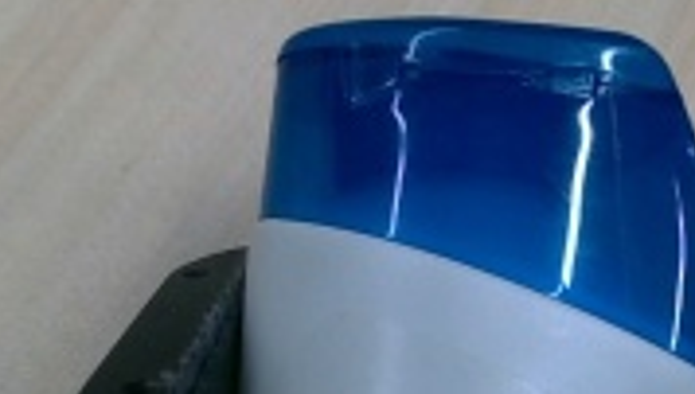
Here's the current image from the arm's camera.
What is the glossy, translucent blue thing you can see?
A bottle cap
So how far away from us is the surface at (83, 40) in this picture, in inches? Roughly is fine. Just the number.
6
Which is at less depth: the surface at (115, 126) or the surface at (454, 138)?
surface at (454, 138)
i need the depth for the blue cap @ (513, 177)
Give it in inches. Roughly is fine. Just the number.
3
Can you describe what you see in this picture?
A pale grey-white bottle with a shiny, see-through blue cap is close to the camera, with a dark object beside it and a light wood-like surface behind.
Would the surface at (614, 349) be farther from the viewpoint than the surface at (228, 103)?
no
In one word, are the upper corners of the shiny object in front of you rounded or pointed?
Rounded
